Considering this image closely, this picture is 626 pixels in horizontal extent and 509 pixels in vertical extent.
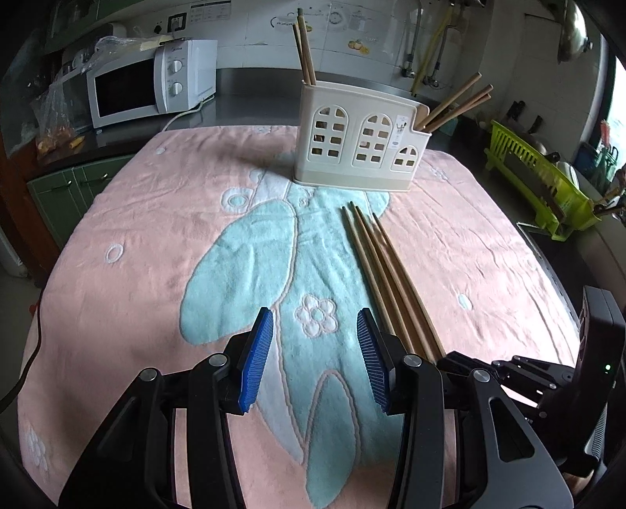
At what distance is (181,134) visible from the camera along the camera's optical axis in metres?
0.431

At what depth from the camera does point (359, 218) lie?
29.5 centimetres

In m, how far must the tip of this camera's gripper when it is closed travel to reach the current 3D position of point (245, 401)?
0.070

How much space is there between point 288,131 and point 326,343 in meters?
0.459

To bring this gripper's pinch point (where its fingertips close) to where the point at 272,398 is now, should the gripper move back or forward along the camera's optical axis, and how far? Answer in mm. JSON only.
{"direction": "forward", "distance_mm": 21}

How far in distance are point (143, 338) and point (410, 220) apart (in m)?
0.342

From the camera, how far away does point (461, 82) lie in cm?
77.6

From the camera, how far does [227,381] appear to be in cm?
7.0

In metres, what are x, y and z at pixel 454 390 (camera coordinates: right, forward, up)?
(0.050, 0.066, -0.049)

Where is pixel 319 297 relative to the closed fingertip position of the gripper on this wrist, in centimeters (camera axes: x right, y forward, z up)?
(0.3, 8.8, -0.6)

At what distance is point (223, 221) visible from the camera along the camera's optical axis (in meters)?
0.262

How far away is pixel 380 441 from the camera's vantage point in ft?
0.446

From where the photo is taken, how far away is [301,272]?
233mm

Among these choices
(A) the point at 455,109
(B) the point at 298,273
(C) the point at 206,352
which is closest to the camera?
(C) the point at 206,352

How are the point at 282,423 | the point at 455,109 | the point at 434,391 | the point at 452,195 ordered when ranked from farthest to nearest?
the point at 452,195
the point at 455,109
the point at 282,423
the point at 434,391

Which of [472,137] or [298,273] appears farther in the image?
[472,137]

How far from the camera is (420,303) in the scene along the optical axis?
0.225 m

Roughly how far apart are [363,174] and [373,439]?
32.3 centimetres

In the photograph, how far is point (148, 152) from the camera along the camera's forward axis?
36.8 cm

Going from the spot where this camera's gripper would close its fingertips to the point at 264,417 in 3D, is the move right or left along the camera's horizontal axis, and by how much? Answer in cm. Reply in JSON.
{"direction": "left", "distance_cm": 3.6}

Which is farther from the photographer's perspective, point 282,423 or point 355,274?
point 355,274

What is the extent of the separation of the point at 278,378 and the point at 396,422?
100 mm

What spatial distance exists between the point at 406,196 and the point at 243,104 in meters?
0.654

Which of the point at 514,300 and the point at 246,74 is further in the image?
the point at 246,74

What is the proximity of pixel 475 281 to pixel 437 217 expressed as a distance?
0.123 metres

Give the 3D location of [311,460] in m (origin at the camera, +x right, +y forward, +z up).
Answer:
(-0.003, 0.123, -0.145)

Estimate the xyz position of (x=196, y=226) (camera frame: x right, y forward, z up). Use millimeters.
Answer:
(-135, 250, 30)
